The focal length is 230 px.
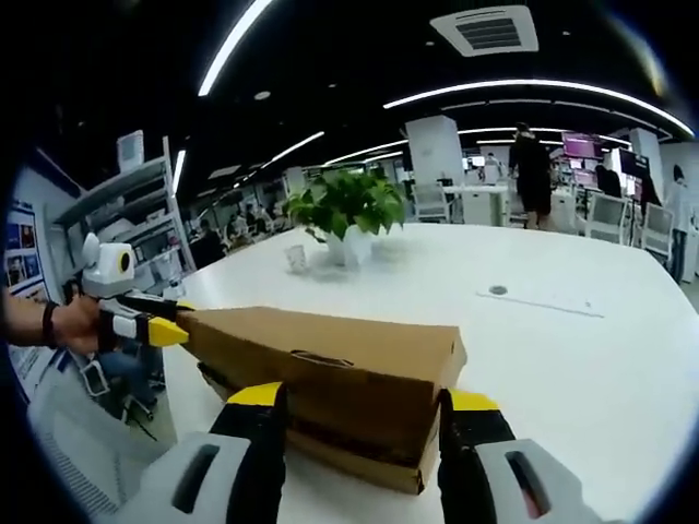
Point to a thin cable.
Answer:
[543, 305]

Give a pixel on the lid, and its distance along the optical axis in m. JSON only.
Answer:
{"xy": [328, 349], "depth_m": 0.121}

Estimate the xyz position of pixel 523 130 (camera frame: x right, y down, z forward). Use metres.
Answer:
(1.833, -1.676, 1.682)

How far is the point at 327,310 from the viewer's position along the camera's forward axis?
0.499 metres

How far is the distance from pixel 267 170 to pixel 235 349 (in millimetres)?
6525

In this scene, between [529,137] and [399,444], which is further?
[529,137]

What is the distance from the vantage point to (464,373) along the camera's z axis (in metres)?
0.267

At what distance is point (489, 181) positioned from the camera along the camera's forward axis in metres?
4.460

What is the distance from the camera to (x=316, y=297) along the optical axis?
1.866 feet

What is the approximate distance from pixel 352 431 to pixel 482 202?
10.440 ft

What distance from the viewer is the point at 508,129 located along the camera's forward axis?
4.173 meters

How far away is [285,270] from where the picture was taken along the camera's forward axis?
2.760 ft

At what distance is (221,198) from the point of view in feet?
16.602

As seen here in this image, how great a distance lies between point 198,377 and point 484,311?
21.95 inches

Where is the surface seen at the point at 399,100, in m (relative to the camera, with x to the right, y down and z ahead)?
(0.727, -3.323, 3.291)

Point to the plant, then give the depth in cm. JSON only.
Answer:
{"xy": [347, 207], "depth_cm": 62.2}

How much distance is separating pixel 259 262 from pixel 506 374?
1.071m

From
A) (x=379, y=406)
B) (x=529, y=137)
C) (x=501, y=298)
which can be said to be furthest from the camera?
(x=529, y=137)

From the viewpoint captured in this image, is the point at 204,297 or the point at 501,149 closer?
the point at 204,297

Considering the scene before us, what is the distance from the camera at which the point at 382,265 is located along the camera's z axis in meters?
0.684
